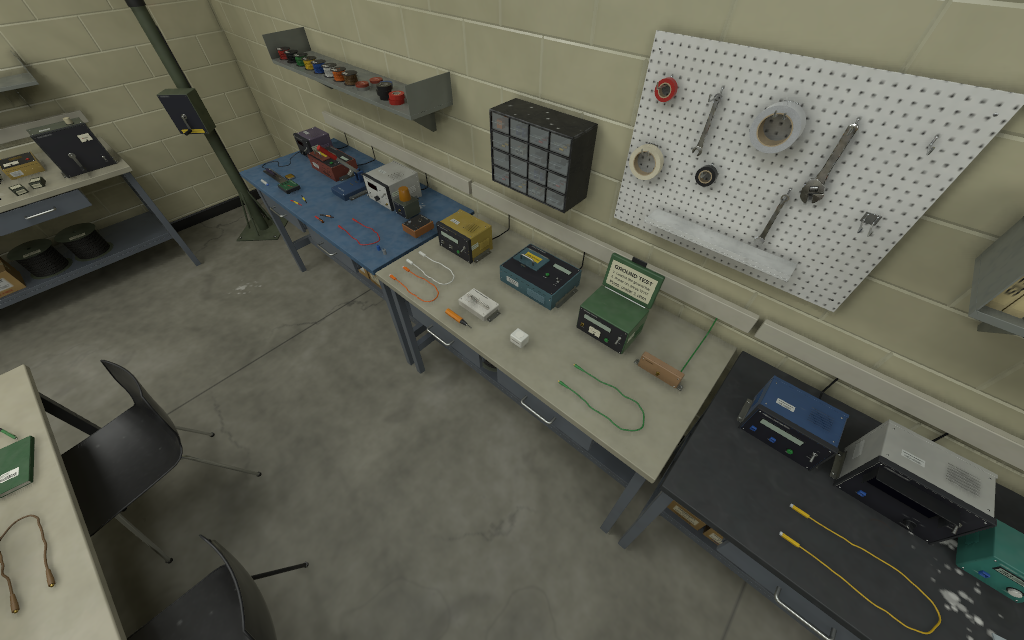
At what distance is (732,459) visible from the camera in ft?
4.081

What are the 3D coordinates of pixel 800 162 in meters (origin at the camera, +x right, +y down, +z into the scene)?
(0.790, -0.431, 1.052)

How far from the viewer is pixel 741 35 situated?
1.004 m

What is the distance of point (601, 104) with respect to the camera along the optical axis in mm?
1360

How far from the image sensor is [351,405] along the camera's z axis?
2.338 meters

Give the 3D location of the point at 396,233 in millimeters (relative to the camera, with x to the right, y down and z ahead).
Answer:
(-620, -464, 2064)

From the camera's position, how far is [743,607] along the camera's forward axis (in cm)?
167.9

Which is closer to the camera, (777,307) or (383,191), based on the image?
(777,307)

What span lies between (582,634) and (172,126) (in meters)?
4.509

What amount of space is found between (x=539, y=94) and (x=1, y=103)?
11.759ft

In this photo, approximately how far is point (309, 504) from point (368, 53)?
2382 millimetres

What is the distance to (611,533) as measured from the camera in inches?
73.70

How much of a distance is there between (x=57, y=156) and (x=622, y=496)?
377.2 cm

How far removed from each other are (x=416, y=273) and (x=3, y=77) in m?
3.113

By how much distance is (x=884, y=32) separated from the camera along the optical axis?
843 millimetres

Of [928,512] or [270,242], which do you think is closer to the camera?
[928,512]

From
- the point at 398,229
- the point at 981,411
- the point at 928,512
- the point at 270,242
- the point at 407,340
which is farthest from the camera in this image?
the point at 270,242

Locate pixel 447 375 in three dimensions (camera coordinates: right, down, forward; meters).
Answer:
(-0.416, 0.358, 2.482)

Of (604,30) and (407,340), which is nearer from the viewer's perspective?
(604,30)

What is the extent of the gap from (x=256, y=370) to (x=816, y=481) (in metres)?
2.932

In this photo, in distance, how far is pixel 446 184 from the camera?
7.392 ft

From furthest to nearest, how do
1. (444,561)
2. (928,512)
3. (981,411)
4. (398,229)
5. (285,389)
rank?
(285,389) > (398,229) > (444,561) > (981,411) > (928,512)

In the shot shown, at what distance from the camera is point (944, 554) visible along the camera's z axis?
1066mm
